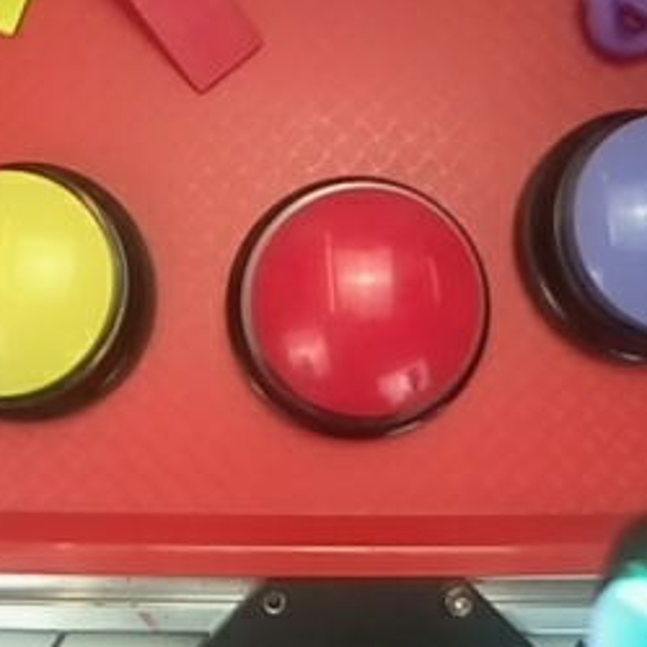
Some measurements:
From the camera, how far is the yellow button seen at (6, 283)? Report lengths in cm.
The depth is 25.5 cm.
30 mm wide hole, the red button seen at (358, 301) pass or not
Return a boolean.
false
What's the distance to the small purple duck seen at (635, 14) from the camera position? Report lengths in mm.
Somewhere near 286 mm.
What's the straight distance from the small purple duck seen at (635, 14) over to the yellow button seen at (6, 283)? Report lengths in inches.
8.9 in or so.
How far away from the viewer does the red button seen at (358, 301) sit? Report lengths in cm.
That's 26.1 cm.
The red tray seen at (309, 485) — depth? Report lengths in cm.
Close to 28.8 cm.
